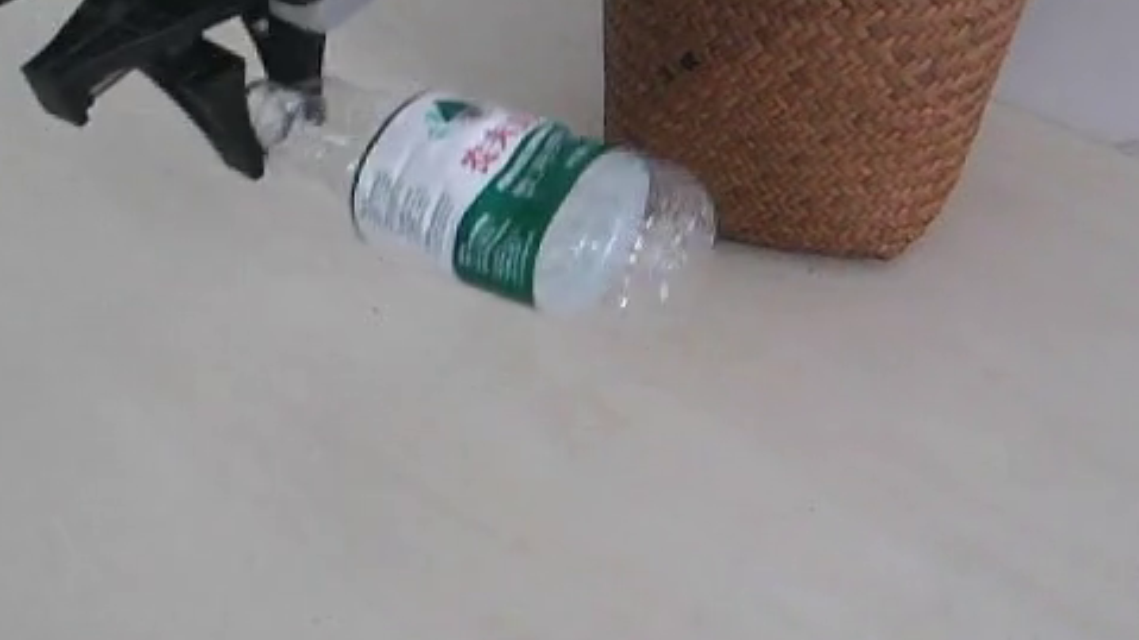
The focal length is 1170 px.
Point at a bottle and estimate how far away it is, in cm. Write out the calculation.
Pixel: (559, 222)
Edges: (443, 269), (501, 110)
Span in the image = sqrt((501 - 443)^2 + (269 - 110)^2) = 169 px
True span ≈ 5.9 cm
Distance = focal length * true span / span in the image = 1170 * 5.9 / 169 = 40.8 cm
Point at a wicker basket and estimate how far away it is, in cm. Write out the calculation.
Pixel: (807, 55)
Edges: (607, 82), (992, 82)
Span in the image = 992 - 607 = 385 px
True span ≈ 17.2 cm
Distance = focal length * true span / span in the image = 1170 * 17.2 / 385 = 52.3 cm
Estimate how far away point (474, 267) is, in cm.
39.7
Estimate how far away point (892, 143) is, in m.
0.523
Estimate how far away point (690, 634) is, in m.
0.421
